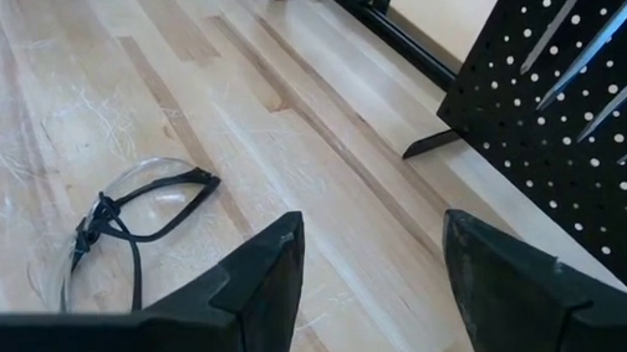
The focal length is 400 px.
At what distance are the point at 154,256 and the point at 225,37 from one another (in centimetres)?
28.6

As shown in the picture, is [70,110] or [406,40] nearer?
[70,110]

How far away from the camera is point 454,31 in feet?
2.03

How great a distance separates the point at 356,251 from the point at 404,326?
0.203 ft

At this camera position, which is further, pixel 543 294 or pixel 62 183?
pixel 62 183

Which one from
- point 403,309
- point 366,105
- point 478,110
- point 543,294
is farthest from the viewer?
point 366,105

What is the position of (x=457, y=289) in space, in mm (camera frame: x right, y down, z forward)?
(35, 28, 97)

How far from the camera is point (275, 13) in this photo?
20.88 inches

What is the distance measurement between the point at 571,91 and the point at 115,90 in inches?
14.97

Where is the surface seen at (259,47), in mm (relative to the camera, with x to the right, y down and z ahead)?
(-61, -147, 462)

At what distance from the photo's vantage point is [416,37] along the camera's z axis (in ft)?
1.87

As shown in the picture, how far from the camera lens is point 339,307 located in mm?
267

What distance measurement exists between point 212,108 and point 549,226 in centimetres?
33.0

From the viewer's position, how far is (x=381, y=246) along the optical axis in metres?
0.31

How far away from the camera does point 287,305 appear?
0.09 metres

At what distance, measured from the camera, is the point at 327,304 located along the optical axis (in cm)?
26.7

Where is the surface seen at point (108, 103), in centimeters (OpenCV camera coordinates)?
(-17.3, -6.2, 35.0)

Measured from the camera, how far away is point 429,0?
687mm

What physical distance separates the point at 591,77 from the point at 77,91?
16.22 inches

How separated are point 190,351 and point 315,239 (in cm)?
25.6

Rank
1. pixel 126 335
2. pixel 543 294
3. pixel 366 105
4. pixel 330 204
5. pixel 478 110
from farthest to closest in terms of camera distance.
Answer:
pixel 366 105, pixel 478 110, pixel 330 204, pixel 543 294, pixel 126 335

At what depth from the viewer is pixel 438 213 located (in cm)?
34.4

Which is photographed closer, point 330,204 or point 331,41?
point 330,204
